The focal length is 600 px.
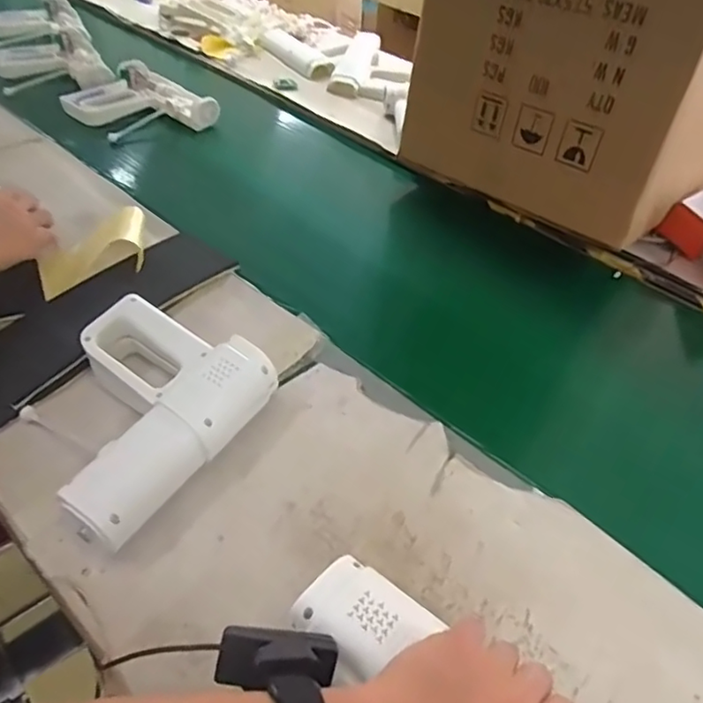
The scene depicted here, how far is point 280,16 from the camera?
1483 millimetres

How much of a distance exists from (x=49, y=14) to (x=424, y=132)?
3.446 ft

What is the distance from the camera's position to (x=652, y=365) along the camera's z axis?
2.772 ft

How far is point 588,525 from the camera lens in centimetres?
50.5

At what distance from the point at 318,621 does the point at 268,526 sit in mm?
122

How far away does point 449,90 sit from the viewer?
83.8cm

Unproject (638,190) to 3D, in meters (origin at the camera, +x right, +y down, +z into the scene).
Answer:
(0.342, -0.192, 0.718)

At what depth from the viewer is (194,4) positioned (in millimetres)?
1400

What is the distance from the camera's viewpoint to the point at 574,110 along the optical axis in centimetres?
72.9

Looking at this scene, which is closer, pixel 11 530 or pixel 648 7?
pixel 11 530

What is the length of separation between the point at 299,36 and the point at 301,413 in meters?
1.148

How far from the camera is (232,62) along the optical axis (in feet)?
4.331

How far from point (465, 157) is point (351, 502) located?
1.808 ft

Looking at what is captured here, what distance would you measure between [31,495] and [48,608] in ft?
2.019

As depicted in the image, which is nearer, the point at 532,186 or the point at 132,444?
the point at 132,444

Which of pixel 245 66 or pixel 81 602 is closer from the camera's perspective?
pixel 81 602

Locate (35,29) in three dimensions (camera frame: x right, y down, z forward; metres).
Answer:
(-0.666, -0.679, 1.274)

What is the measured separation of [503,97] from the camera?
0.781m

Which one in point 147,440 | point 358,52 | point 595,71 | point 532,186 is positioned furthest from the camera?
point 358,52

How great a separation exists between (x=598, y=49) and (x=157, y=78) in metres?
0.784

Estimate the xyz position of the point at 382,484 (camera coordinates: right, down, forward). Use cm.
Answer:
(2.8, 11.8, 53.8)

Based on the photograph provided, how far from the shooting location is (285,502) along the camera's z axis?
0.524m

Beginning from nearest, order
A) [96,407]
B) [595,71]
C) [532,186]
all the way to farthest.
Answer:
[96,407] → [595,71] → [532,186]
